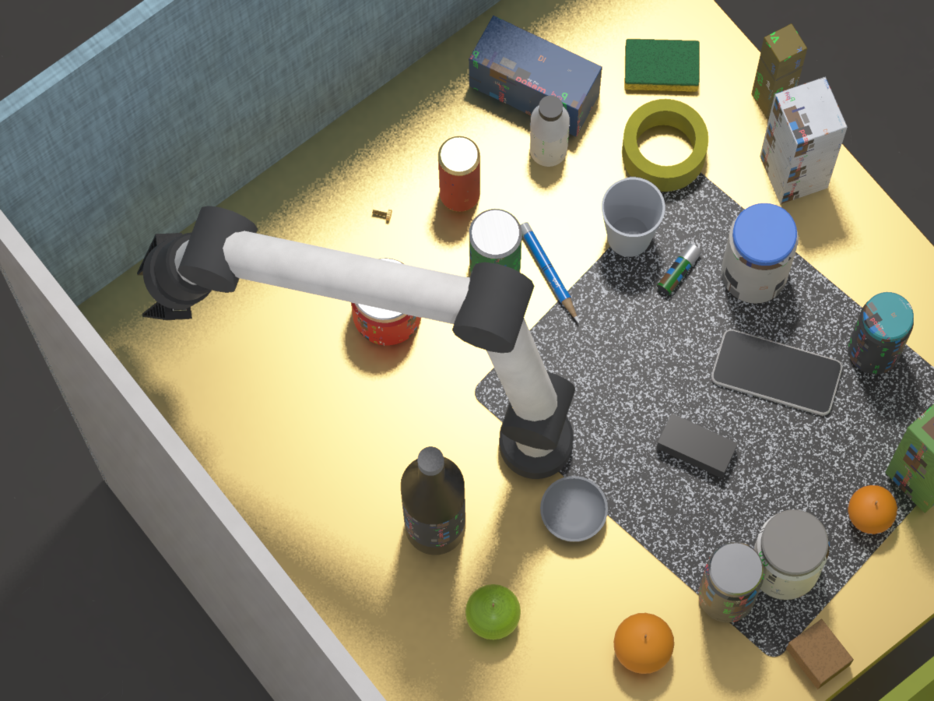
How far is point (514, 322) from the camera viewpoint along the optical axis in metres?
3.02

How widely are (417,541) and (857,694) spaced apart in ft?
3.32

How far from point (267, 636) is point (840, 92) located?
1502 millimetres

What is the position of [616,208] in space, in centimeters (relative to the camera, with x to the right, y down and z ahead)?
(19.0, -18.0, 354.6)

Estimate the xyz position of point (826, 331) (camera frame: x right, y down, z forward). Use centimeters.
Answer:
(45.5, -2.4, 353.5)

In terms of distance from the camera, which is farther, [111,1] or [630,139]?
[111,1]

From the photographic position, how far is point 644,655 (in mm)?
3345

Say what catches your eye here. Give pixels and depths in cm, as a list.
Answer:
- cup (632, 215): 357.5 cm
- box (819, 653): 336.9 cm

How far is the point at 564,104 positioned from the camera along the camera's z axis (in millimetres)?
3542

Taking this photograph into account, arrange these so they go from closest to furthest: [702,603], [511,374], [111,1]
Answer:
1. [511,374]
2. [702,603]
3. [111,1]

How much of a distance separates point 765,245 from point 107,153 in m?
0.81

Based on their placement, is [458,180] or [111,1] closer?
[458,180]

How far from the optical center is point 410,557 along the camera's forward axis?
135.79 inches

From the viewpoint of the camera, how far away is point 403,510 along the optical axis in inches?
131.69

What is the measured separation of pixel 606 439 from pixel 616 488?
6.5cm

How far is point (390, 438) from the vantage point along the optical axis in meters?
3.50

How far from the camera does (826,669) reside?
11.035ft

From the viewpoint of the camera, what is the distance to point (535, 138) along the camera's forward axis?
3537 mm
